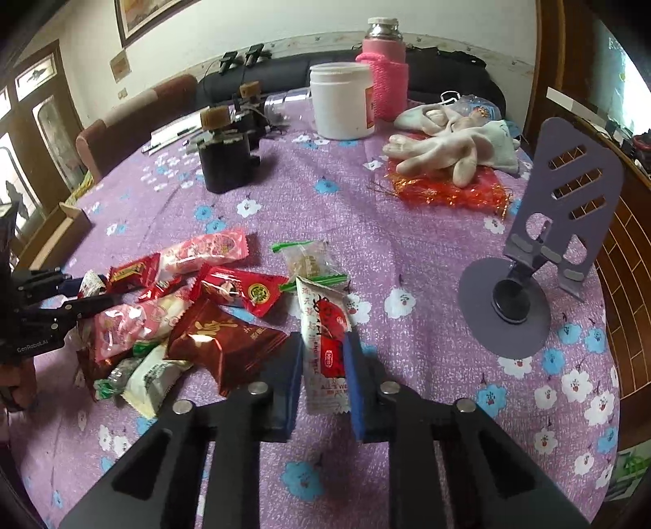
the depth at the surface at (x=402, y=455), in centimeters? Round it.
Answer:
5 centimeters
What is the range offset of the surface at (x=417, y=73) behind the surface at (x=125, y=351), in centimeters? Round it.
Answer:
76 centimeters
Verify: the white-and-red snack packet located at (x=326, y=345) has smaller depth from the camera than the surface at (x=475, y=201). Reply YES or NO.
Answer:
YES
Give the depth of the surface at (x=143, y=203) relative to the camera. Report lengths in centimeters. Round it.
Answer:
27 centimeters
